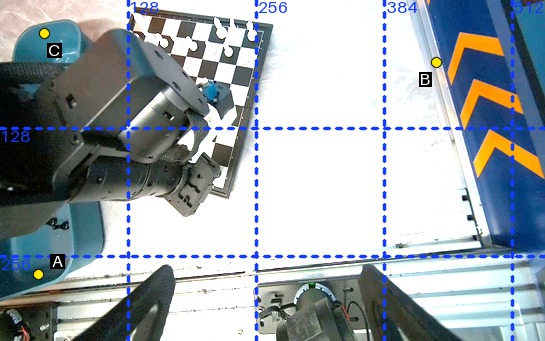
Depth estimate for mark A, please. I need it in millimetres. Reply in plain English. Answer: That's 393 mm.
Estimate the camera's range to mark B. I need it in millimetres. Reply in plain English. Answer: Somewhere near 335 mm.
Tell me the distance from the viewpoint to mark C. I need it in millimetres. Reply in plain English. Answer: 401 mm or so.
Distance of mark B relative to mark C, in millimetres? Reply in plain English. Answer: Roughly 775 mm.
